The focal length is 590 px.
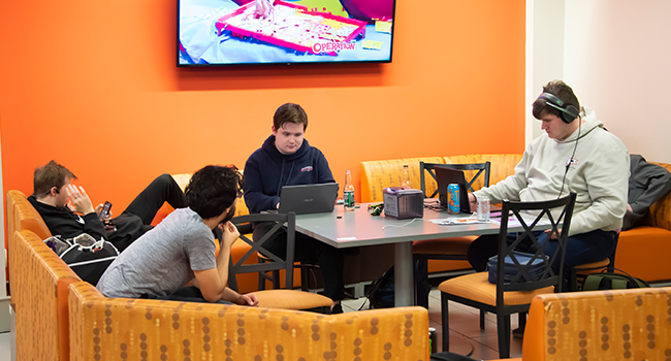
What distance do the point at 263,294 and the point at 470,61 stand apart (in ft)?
11.7

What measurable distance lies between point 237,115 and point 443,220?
7.56ft

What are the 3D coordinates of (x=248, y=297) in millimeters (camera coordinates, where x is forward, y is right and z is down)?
(2496, -368, 494)

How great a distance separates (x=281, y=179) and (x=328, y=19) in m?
1.78

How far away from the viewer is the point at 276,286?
3.33 m

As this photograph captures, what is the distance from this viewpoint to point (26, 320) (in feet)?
7.93

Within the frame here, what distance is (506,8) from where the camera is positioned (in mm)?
5574

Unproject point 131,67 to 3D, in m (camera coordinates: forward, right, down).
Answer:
(4.49, -1.55, -0.86)

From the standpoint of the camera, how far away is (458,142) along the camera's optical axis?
5.55m

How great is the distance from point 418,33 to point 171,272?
12.4 feet

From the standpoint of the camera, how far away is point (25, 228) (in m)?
2.82

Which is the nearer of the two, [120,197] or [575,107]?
[575,107]

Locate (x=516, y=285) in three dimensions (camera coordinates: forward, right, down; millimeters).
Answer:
(2705, 828, 479)

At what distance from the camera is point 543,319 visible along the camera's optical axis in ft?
5.24

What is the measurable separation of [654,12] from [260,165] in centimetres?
335

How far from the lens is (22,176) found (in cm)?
427

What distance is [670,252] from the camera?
4.34m

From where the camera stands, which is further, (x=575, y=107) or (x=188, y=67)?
(x=188, y=67)

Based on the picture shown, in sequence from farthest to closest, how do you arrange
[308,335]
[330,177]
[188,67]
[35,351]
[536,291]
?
1. [188,67]
2. [330,177]
3. [536,291]
4. [35,351]
5. [308,335]

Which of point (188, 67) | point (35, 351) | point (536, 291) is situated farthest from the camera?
point (188, 67)

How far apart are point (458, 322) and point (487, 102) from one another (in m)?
2.55

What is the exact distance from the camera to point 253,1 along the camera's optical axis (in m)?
4.65

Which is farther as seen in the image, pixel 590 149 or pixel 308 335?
pixel 590 149
